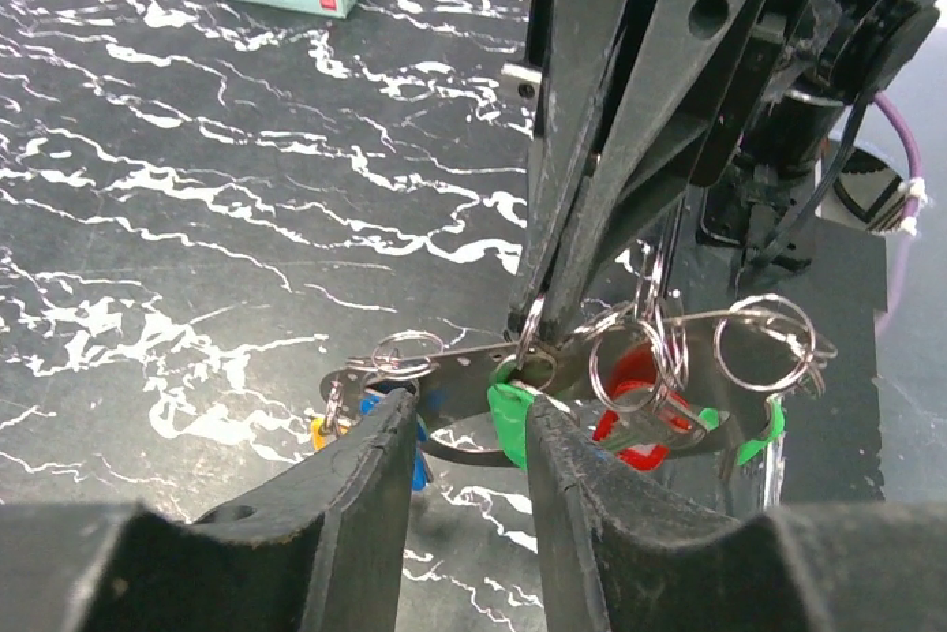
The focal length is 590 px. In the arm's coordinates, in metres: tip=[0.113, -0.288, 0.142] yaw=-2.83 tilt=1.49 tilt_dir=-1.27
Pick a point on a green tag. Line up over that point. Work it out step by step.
Green tag: pixel (511, 401)
Spot straight below the gripper: (465, 428)
Error right in the image ≈ 0.011 m
Error up in the image ≈ 0.003 m
Image right, in the arm's axes = (cos(yaw), sin(yaw)) = (cos(-2.83), sin(-2.83)) = (-0.952, -0.307)
Image up, in the arm's axes = (-sin(yaw), cos(yaw)) = (0.307, -0.952)
Move = error right × image right + error up × image up = 0.011 × (-0.952, -0.307) + 0.003 × (0.307, -0.952) = (-0.010, -0.006) m
Target = tip + move = (0.113, -0.288) + (-0.010, -0.006) = (0.103, -0.294) m
Length of the move = √((-0.010)² + (-0.006)²) = 0.012 m
Lined up to begin with (within 0.02 m)? 0.012 < 0.02, so yes
